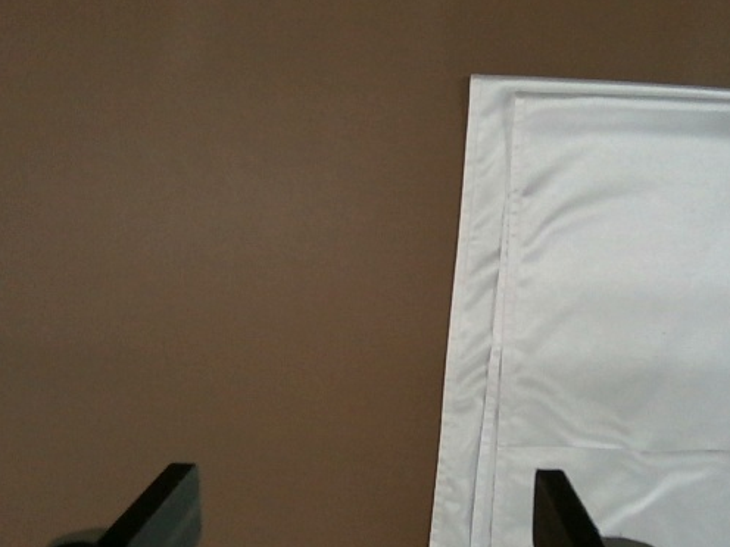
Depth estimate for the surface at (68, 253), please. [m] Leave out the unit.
0.611
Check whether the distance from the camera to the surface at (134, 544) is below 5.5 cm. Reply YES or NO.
NO
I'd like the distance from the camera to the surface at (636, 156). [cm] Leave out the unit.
54.7
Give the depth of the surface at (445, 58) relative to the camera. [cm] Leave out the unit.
56.4
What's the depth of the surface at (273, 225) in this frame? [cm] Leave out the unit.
59.0
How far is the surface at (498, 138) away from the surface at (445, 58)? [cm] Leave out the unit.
9.6
